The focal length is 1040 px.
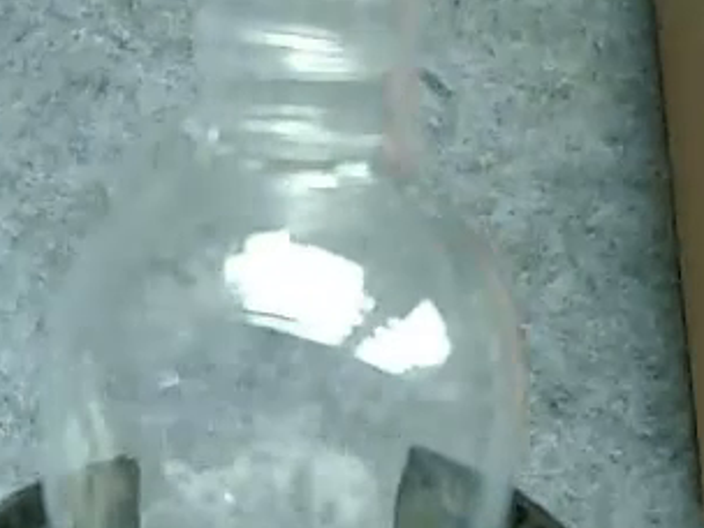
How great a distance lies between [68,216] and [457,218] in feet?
0.34

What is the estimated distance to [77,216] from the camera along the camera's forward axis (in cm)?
27.0

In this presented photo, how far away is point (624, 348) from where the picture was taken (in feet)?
0.95

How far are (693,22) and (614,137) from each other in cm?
3.7

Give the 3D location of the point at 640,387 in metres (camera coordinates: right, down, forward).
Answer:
(0.078, 0.034, 0.290)

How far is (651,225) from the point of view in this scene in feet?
0.95

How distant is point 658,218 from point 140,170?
14.0 cm

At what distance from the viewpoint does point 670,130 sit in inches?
11.18

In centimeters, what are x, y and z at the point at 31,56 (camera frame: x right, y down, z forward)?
(-8.3, -5.4, 26.8)

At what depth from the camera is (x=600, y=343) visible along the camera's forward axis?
11.35 inches

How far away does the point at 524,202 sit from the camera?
28.5 centimetres

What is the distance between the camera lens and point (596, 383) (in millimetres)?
288

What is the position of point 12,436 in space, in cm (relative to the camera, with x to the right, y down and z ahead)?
(-8.9, 4.5, 26.8)

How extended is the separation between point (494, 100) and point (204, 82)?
3.04 inches

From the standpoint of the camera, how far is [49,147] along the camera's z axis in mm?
269

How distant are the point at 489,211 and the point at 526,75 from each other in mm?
38

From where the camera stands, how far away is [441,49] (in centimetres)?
28.1

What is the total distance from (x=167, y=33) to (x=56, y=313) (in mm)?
79
